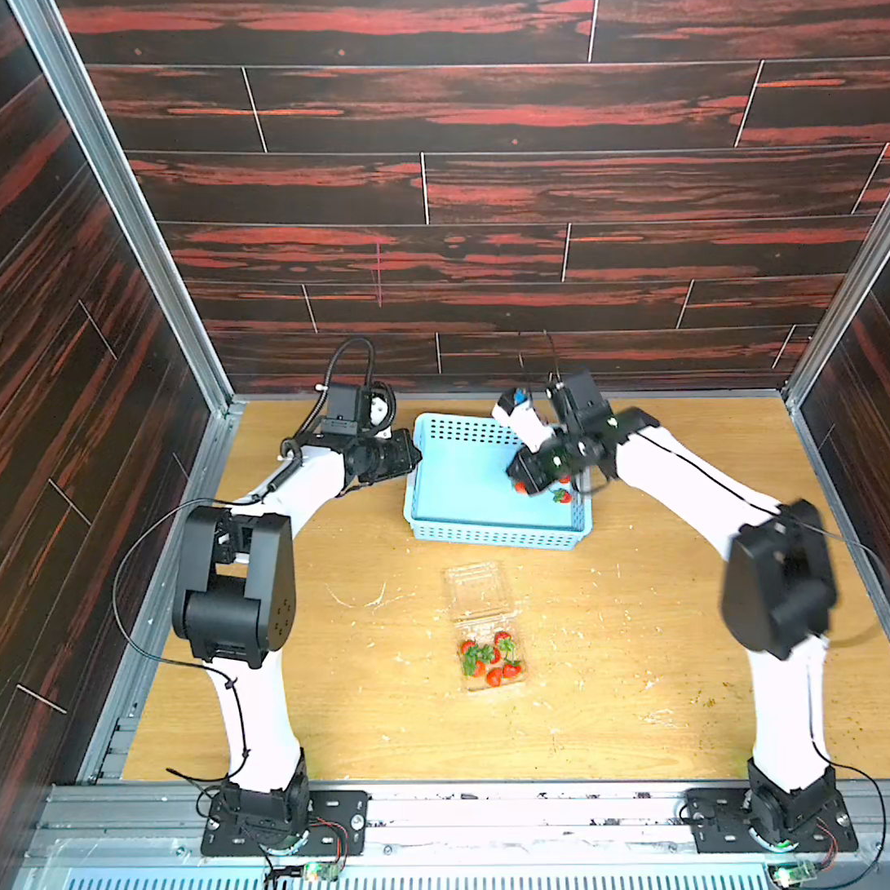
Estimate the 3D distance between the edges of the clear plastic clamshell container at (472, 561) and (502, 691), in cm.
20.5
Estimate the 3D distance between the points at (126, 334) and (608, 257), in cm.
78.5
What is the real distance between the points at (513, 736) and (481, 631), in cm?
15.1
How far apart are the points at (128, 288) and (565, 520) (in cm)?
81.1
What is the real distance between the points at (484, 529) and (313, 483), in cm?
35.5
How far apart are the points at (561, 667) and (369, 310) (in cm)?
68.7
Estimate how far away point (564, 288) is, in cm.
104.3
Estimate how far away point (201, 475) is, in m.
1.166
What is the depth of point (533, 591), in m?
0.956
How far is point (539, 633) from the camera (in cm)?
91.5
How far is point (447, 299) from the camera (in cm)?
106.3
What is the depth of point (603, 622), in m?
0.923
